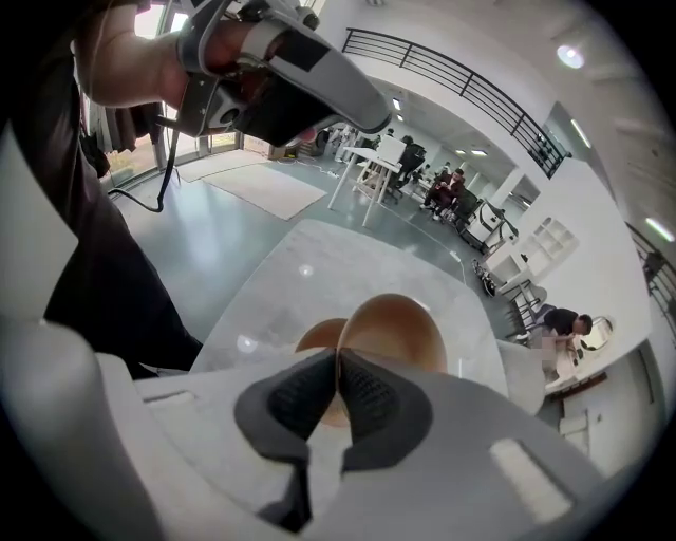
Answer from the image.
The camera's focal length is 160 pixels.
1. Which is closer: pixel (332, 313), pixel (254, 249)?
Pixel (332, 313) is closest.
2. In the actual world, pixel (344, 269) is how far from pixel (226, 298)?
About 953 mm.
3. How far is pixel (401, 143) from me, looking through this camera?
Pixel (401, 143) sits about 1358 mm away.
